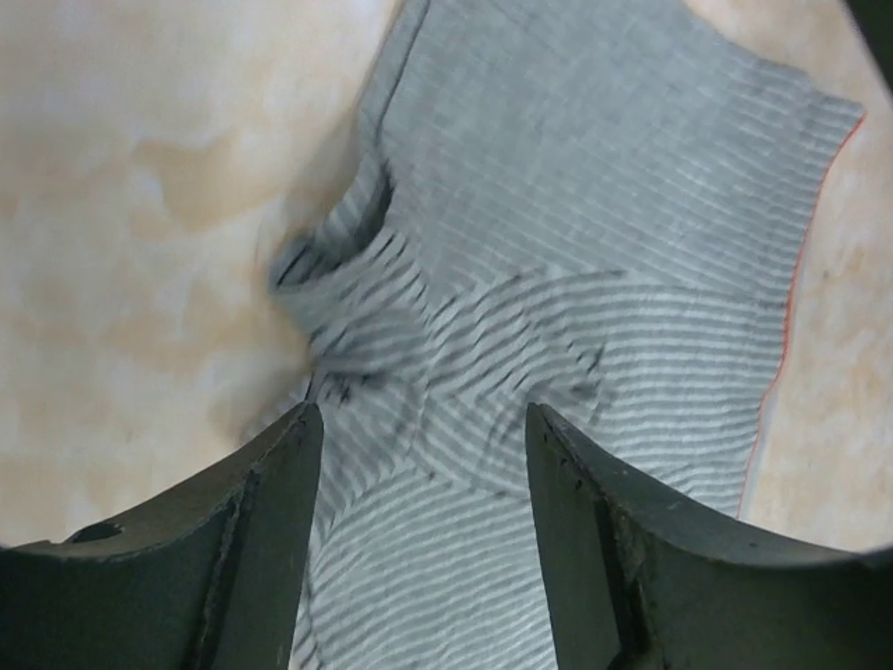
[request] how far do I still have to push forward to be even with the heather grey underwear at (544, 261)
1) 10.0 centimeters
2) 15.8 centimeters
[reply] 1)
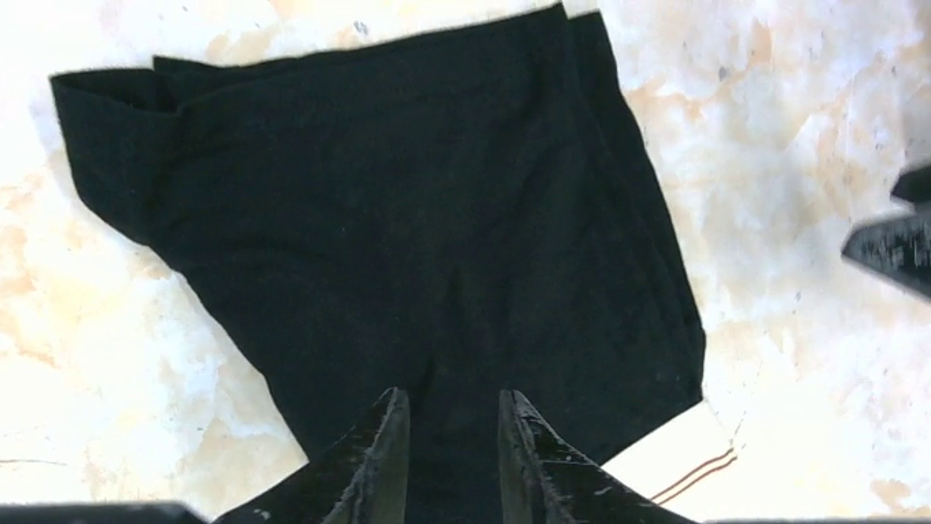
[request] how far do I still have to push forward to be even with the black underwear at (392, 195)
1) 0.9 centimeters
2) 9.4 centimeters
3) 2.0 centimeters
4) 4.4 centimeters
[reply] 2)
